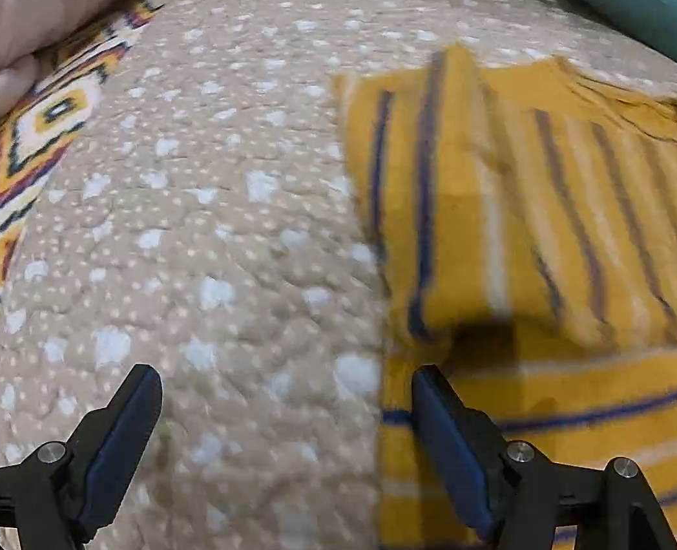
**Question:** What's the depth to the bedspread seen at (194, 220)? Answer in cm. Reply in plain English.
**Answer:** Maybe 16.8 centimeters.

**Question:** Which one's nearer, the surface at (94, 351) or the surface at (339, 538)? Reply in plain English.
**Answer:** That would be the surface at (339, 538).

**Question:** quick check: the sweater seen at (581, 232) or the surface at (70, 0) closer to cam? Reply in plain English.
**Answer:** That would be the sweater seen at (581, 232).

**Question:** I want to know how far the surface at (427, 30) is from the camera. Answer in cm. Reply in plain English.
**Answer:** Estimated at 26.8 centimeters.

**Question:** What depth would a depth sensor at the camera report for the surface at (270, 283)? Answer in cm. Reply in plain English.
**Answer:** Around 15.5 centimeters.

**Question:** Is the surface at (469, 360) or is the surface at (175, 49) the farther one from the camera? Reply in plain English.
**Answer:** The surface at (175, 49) is farther.

